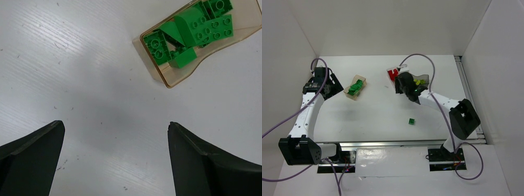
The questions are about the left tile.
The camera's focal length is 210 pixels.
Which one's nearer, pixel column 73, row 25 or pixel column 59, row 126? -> pixel column 59, row 126
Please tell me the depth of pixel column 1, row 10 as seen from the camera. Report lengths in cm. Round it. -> approx. 27 centimetres
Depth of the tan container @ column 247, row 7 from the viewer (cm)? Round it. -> approx. 32 centimetres
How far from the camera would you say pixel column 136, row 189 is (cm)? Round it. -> approx. 37 centimetres
